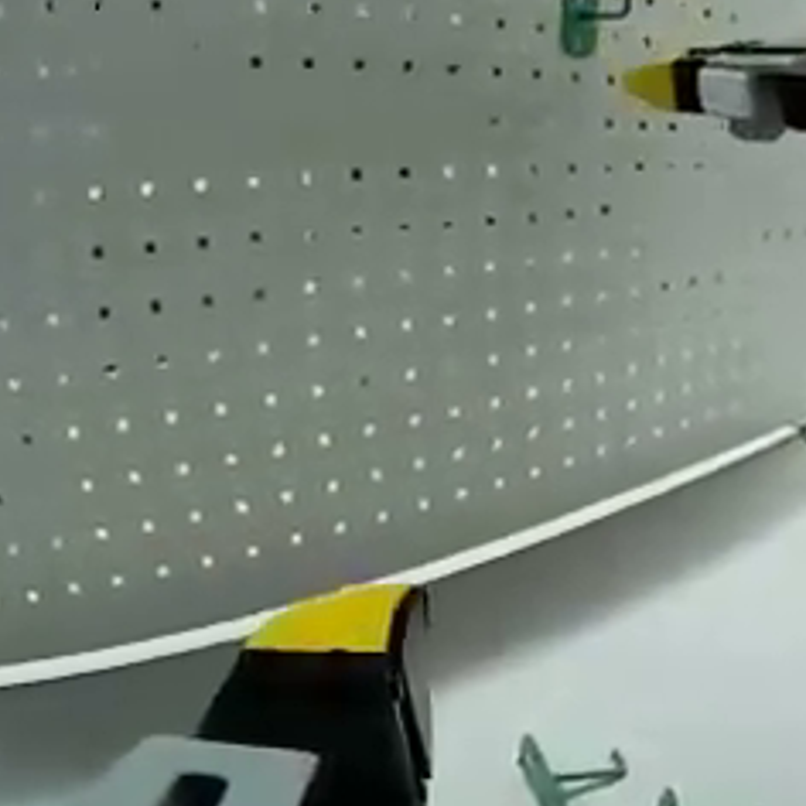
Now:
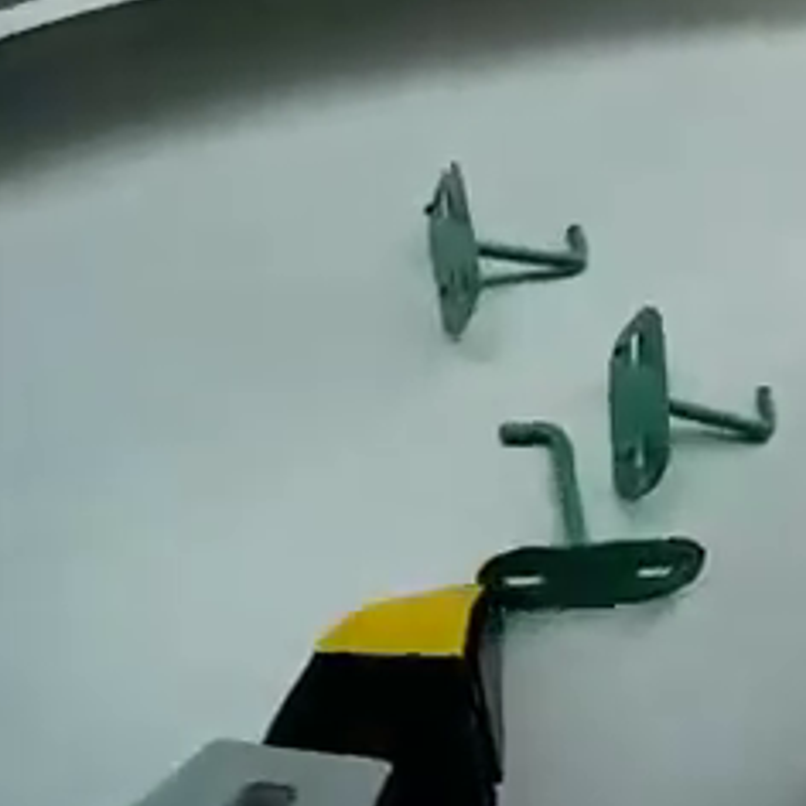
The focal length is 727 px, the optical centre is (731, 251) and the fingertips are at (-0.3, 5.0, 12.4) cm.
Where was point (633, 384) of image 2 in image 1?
out of view
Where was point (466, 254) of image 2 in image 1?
[548, 783]
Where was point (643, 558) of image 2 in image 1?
out of view
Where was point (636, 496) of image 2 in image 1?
out of view
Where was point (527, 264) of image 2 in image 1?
[590, 779]
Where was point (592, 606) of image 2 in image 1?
out of view
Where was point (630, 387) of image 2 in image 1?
out of view
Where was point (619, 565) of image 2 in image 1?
out of view
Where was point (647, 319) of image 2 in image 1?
[668, 794]
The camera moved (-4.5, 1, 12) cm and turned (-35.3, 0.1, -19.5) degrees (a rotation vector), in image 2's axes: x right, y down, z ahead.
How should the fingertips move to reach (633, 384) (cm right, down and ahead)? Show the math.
Same point in image 1: out of view, so can't triangulate
Estimated depth ≈ 16.0 cm
Right of the camera = (x - centre x) * depth / focal length = (633 - 731) * 16.0 / 727 = -2.2 cm
Down from the camera = (y - centre y) * depth / focal length = (384 - 251) * 16.0 / 727 = 2.9 cm
Offset = (right, down, depth) - fingertips = (-2.2, 2.9, 16.0) - (-0.3, 5.0, 12.4) = (-1.9, -2.1, 3.6) cm
If I closed now, would that point be between the fingertips? no
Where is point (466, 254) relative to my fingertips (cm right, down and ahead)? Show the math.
Same point in image 1: (548, 783)
Lens distortion: too large to triangulate
Estimated depth ≈ 15.9 cm
Right of the camera ≈ -6.1 cm
Down from the camera ≈ 0.1 cm
Offset = (right, down, depth) - fingertips = (-6.1, 0.1, 15.9) - (-0.3, 5.0, 12.4) = (-5.8, -4.9, 3.5) cm
If I closed now, would that point be between the fingertips? no
